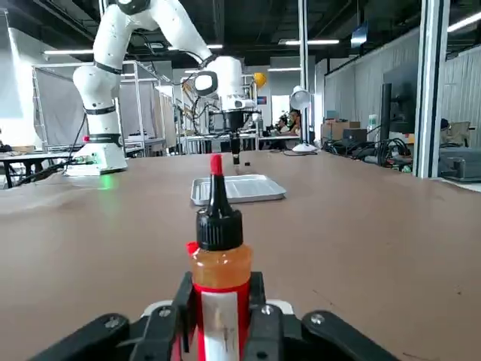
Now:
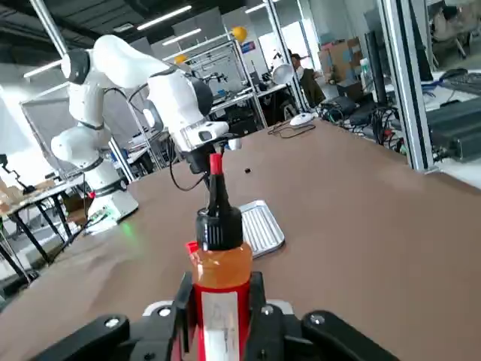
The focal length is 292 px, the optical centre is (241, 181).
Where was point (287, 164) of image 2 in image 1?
[288, 166]
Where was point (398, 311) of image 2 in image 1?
[410, 236]
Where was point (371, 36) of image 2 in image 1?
[388, 86]
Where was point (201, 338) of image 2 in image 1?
moved
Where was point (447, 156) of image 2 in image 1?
[448, 176]
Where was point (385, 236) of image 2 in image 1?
[391, 203]
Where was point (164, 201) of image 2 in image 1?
[156, 169]
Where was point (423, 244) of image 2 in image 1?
[431, 209]
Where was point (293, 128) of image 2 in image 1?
[295, 152]
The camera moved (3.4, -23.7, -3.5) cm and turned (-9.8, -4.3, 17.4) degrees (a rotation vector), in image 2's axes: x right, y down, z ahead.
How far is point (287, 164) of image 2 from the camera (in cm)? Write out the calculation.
Same point in image 1: (288, 166)
Lens distortion: small
Corrected for the turn = (288, 166) rotated by (9.8, 4.3, -17.4) degrees = (297, 98)
Disparity in y = 98 − 164 = -66 px
Pixels from centre = 98 − 181 = -83 px
Depth = (focal length × move down − pixels from centre × move ahead) ÷ disparity = (292 × (-23.7) − (-83) × (-3.5)) ÷ (-66) = (-6920.4 − 290.5) ÷ (-66) = -7210.9 ÷ (-66) = 109.3 cm
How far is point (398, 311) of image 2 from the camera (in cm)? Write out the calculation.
Same point in image 1: (410, 236)
Lens distortion: small
Corrected for the turn = (410, 236) rotated by (9.8, 4.3, -17.4) degrees = (442, 129)
Disparity in y = 129 − 311 = -182 px
Pixels from centre = 129 − 181 = -52 px
Depth = (focal length × move down − pixels from centre × move ahead) ÷ disparity = (292 × (-23.7) − (-52) × (-3.5)) ÷ (-182) = (-6920.4 − 182) ÷ (-182) = -7102.4 ÷ (-182) = 39.0 cm
